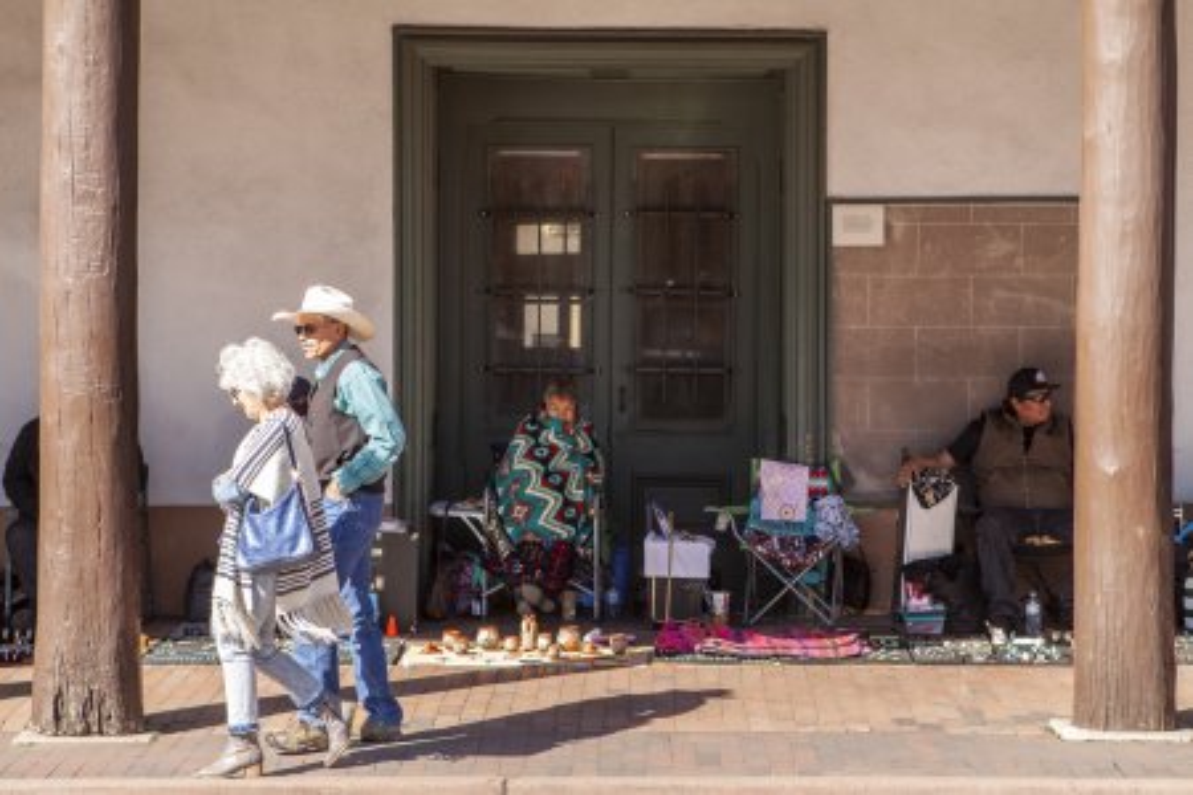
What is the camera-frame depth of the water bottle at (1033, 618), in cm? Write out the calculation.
Opposite edges: (1033, 591), (1033, 639)
True size parallel to the image plane ~ 23.1 cm
Apparent size = 639 - 591 = 48 px
Focal length ~ 2350 px
Depth = focal length * true size / apparent size = 2350 * 23.1 / 48 = 1130.9 cm
